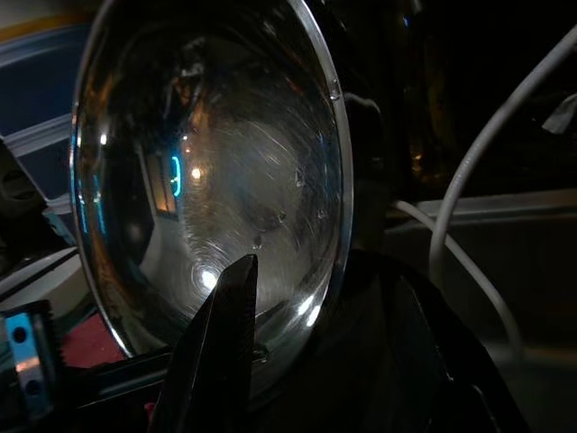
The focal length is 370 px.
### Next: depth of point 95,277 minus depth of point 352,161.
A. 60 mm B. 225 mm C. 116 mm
C. 116 mm

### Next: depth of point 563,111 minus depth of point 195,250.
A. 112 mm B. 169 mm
B. 169 mm

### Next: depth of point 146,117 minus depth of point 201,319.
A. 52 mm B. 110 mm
B. 110 mm

